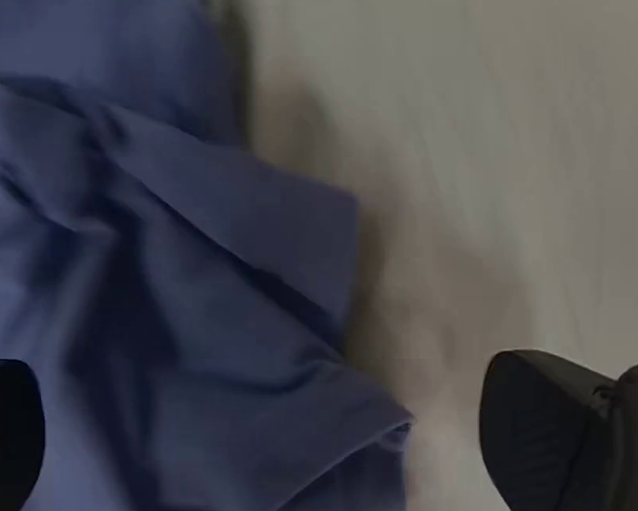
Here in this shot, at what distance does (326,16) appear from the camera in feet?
0.478

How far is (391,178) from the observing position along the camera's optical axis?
133 millimetres

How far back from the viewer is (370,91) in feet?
0.454

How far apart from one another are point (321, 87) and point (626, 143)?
102 millimetres

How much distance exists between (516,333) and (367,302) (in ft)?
0.144

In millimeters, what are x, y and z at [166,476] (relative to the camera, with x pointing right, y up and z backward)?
(-42, -67, -119)

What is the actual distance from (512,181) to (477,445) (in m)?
0.076

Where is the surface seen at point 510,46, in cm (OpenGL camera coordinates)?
(6.5, 6.4, -12.9)

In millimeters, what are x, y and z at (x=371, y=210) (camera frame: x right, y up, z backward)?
(16, 13, -134)

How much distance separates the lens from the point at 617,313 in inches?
4.45

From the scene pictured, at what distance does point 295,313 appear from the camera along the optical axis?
12.3 centimetres

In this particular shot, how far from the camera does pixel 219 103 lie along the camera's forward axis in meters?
0.151

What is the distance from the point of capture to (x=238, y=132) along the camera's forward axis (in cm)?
14.9

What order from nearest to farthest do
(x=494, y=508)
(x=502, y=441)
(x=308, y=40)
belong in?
(x=502, y=441), (x=494, y=508), (x=308, y=40)

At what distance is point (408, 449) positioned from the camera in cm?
12.0

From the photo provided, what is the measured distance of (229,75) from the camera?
15.2cm

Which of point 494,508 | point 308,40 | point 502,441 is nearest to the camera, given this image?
point 502,441

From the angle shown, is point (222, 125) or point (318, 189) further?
point (222, 125)

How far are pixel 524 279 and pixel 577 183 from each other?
1.28 inches

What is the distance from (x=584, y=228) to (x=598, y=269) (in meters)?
0.013

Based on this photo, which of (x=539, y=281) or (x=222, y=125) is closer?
(x=539, y=281)

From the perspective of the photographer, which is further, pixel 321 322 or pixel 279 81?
pixel 279 81

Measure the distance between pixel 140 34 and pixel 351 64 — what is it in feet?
0.270
